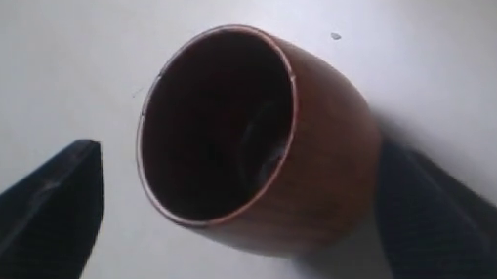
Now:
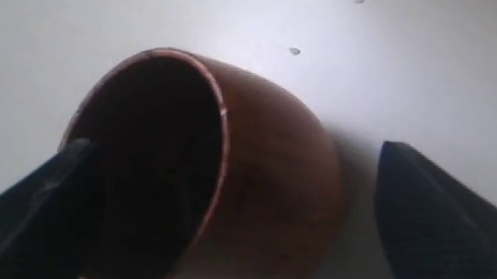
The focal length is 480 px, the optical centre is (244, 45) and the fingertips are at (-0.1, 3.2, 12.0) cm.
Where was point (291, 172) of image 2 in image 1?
[345, 135]
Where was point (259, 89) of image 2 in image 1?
[317, 64]
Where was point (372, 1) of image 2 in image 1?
out of view
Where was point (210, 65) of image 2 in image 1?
[277, 41]
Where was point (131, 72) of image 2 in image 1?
[207, 45]
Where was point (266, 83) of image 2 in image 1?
[320, 61]
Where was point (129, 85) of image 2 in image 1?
[202, 56]
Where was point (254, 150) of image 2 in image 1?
[318, 112]
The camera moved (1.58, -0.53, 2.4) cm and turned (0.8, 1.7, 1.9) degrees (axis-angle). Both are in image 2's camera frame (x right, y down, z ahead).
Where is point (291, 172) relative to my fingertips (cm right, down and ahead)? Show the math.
Same point in image 1: (345, 135)
Lens distortion: small
Corrected for the turn = (345, 135) rotated by (-0.8, -1.7, -1.9) degrees = (333, 138)
Disparity in x = 333 - 291 = 42 px
Pixels from centre = 333 - 244 = 89 px
Depth = (focal length × move right - pixels from centre × move ahead) / disparity = (480 × 1.58 - 89 × 2.4) / 42 = (758.4 - 213.6) / 42 = 544.8 / 42 = 13.0 cm
Right of the camera = (x - centre x) × depth / focal length = (291 - 244) × 13.0 / 480 = 1.3 cm
Down from the camera = (y - centre y) × depth / focal length = (172 - 45) × 13.0 / 480 = 3.4 cm
From the fingertips = (right, down, depth) - fingertips = (1.3, 3.4, 13.0) - (-0.1, 3.2, 12.0) = (1.4, 0.2, 1.0) cm
If I closed now, would that point be between the fingertips? maybe
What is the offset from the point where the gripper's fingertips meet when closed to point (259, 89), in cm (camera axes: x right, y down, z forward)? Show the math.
Same point in image 1: (317, 64)
Lens distortion: small
Corrected for the turn = (317, 64) rotated by (-0.8, -1.7, -1.9) degrees = (303, 68)
Disparity in x = 303 - 259 = 44 px
Pixels from centre = 303 - 244 = 59 px
Depth = (focal length × move right - pixels from centre × move ahead) / disparity = (480 × 1.58 - 59 × 2.4) / 44 = (758.4 - 141.6) / 44 = 616.8 / 44 = 14.0 cm
Right of the camera = (x - centre x) × depth / focal length = (259 - 244) × 14.0 / 480 = 0.4 cm
Down from the camera = (y - centre y) × depth / focal length = (89 - 45) × 14.0 / 480 = 1.3 cm
From the fingertips = (right, down, depth) - fingertips = (0.4, 1.3, 14.0) - (-0.1, 3.2, 12.0) = (0.5, -1.9, 2.0) cm
If I closed now, would that point be between the fingertips? no
